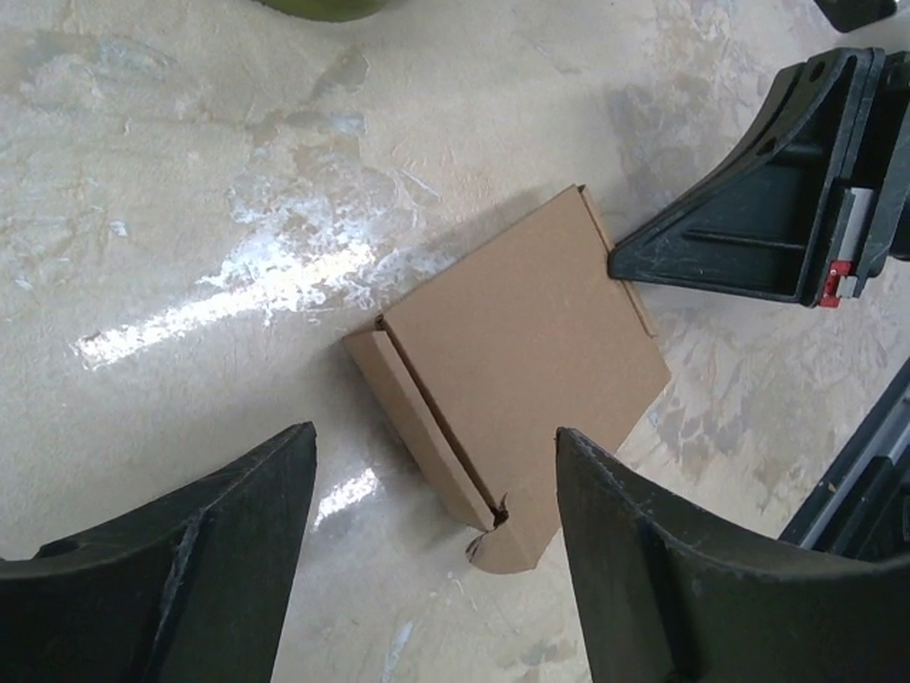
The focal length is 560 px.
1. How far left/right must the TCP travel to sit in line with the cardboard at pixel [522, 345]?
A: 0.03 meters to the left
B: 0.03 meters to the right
B
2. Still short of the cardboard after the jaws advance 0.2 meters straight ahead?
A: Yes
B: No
B
